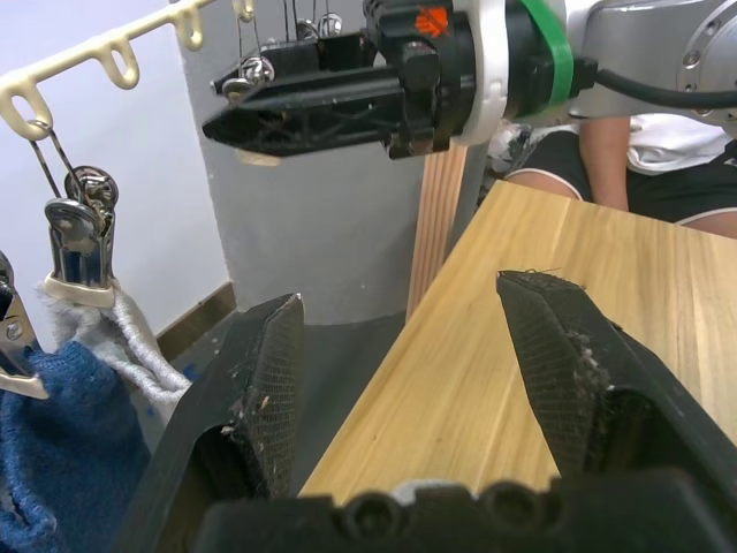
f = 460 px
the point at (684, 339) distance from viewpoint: 39.4 cm
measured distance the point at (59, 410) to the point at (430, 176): 43.9 cm
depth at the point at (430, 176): 50.9 cm
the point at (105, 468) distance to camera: 14.3 cm
